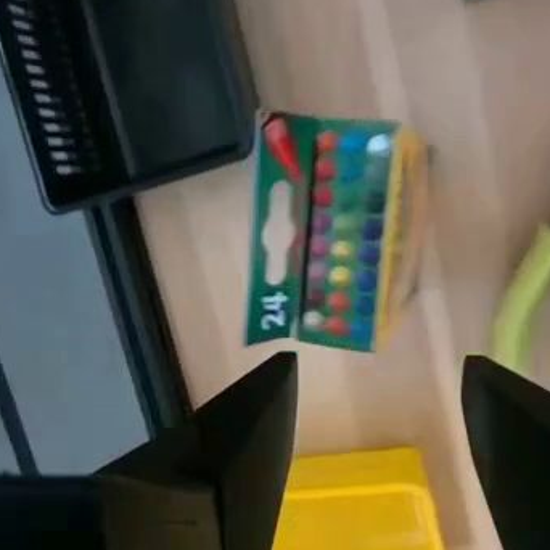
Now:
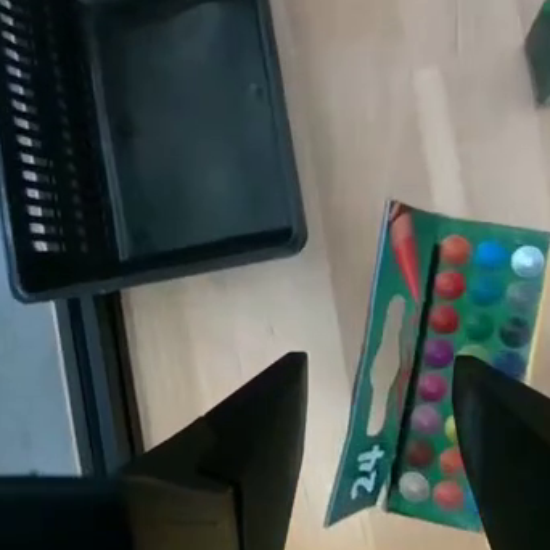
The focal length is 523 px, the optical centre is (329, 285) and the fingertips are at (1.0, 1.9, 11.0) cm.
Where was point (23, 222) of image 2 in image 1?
[45, 152]
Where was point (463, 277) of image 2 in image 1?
[334, 163]
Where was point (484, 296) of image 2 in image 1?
[349, 176]
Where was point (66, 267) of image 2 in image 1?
[83, 185]
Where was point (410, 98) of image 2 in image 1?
[355, 14]
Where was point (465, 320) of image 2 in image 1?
[337, 196]
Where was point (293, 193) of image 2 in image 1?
[241, 111]
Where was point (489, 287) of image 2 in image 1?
[352, 168]
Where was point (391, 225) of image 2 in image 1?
[264, 129]
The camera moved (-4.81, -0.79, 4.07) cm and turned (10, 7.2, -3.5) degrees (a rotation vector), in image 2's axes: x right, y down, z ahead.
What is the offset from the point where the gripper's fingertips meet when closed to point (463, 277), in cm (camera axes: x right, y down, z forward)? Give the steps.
In image 1: (334, 163)
Lens distortion: small
Corrected for the turn = (334, 163) rotated by (-10, -7.2, 3.5) degrees = (273, 255)
Shift in x = 273 − 463 = -190 px
Pixels from centre = 273 − 329 = -56 px
Depth = (focal length × move right − pixels from centre × move ahead) / shift = (523 × (-4.81) − (-56) × 4.07) / (-190) = (-2515.63 − (-227.92)) / (-190) = -2287.71 / (-190) = 12.0 cm
Right of the camera = (x − centre x) × depth / focal length = (463 − 329) × 12.0 / 523 = 3.1 cm
Down from the camera = (y − centre y) × depth / focal length = (277 − 285) × 12.0 / 523 = -0.2 cm
From the fingertips = (right, down, depth) − fingertips = (3.1, -0.2, 12.0) − (1.0, 1.9, 11.0) = (2.1, -2.1, 1.0) cm
Would the fingertips close on that exact spot? no
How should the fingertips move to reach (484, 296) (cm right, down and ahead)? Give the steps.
In image 1: (349, 176)
Lens distortion: small
Corrected for the turn = (349, 176) rotated by (-10, -7.2, 3.5) degrees = (287, 268)
Shift in x = 287 − 484 = -197 px
Pixels from centre = 287 − 329 = -42 px
Depth = (focal length × move right − pixels from centre × move ahead) / shift = (523 × (-4.81) − (-42) × 4.07) / (-197) = (-2515.63 − (-170.94)) / (-197) = -2344.69 / (-197) = 11.9 cm
Right of the camera = (x − centre x) × depth / focal length = (484 − 329) × 11.9 / 523 = 3.5 cm
Down from the camera = (y − centre y) × depth / focal length = (296 − 285) × 11.9 / 523 = 0.3 cm
From the fingertips = (right, down, depth) − fingertips = (3.5, 0.3, 11.9) − (1.0, 1.9, 11.0) = (2.5, -1.6, 0.9) cm
Would the fingertips close on that exact spot? maybe
